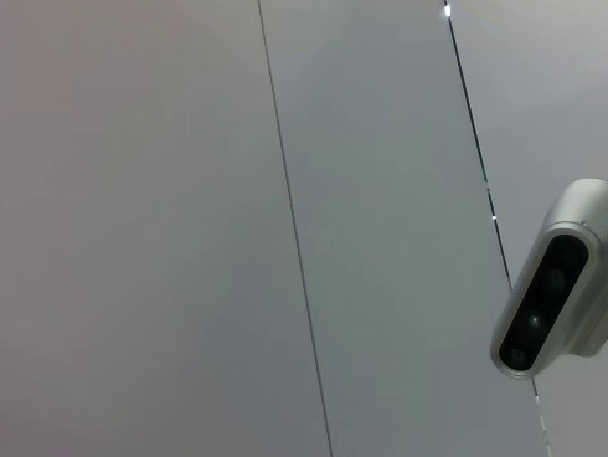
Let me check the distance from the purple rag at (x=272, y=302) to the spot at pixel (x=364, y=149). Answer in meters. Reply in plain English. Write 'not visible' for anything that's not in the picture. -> not visible
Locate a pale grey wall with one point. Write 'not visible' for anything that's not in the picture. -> (x=161, y=251)
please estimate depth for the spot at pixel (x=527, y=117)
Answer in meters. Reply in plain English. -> The spot at pixel (x=527, y=117) lies at roughly 0.970 m from the camera.
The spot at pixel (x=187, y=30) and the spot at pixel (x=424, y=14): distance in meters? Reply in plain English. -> The real-world distance between the spot at pixel (x=187, y=30) and the spot at pixel (x=424, y=14) is approximately 0.431 m.
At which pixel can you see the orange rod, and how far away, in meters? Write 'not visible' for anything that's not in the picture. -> not visible
